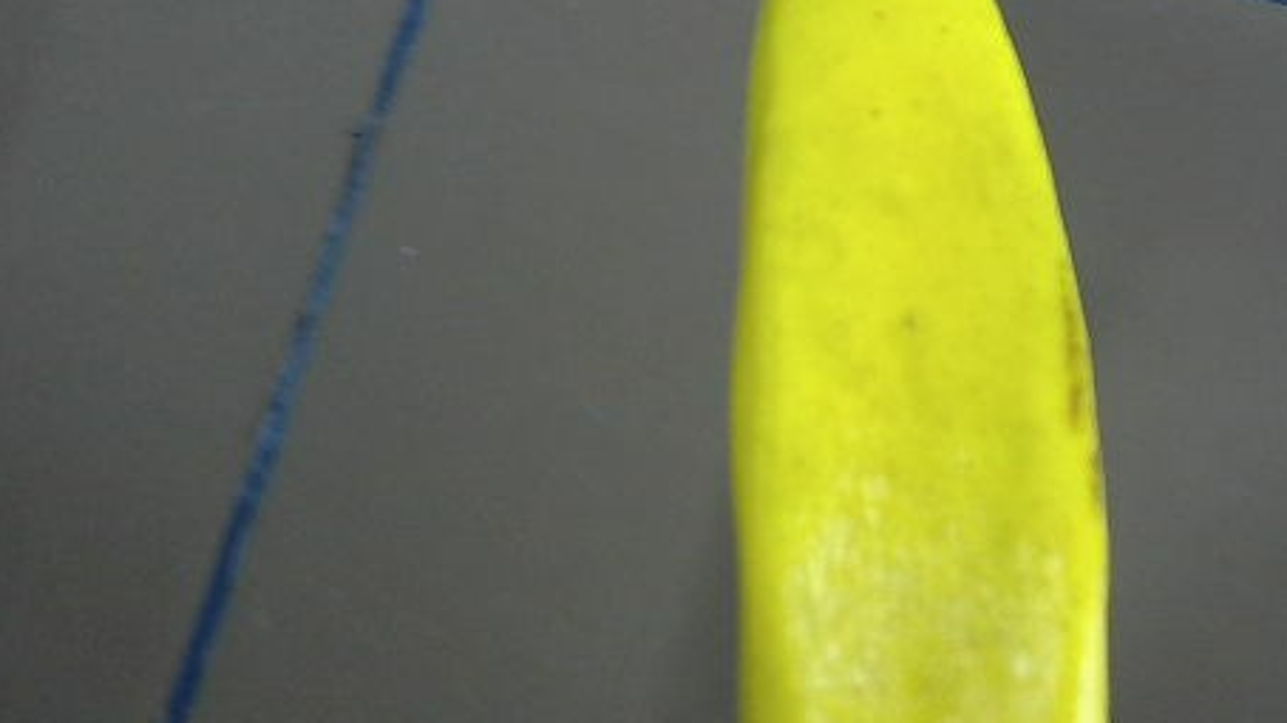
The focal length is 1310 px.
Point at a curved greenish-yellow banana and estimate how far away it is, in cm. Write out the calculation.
Pixel: (919, 514)
Edges: (734, 413), (1092, 410)
Size in pixels = √((1092 − 734)² + (413 − 410)²) = 358 px
True size ≈ 3.3 cm
Depth = focal length × true size / size in pixels = 1310 × 3.3 / 358 = 12.1 cm
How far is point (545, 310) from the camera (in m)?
0.389
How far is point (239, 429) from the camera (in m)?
0.427
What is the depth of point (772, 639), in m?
0.115
